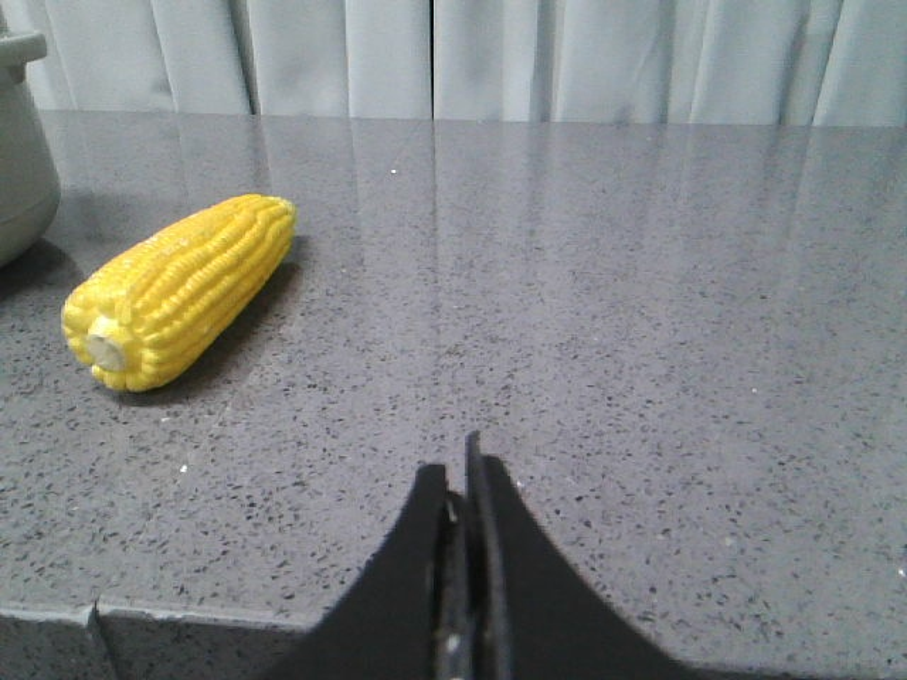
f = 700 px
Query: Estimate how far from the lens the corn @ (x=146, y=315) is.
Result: 0.266 m.
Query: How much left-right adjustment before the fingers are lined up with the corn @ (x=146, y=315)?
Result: Left by 0.119 m.
